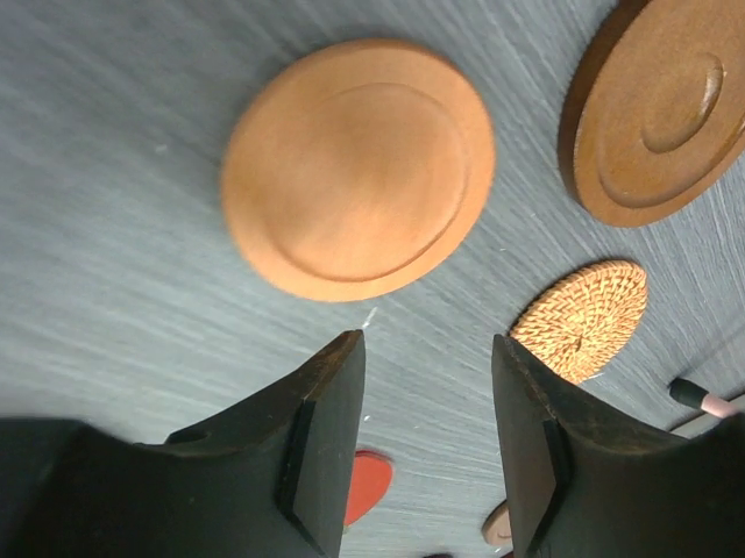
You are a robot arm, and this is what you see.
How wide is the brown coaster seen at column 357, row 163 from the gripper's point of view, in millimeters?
87 millimetres
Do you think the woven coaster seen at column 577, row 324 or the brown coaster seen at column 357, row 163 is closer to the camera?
The brown coaster
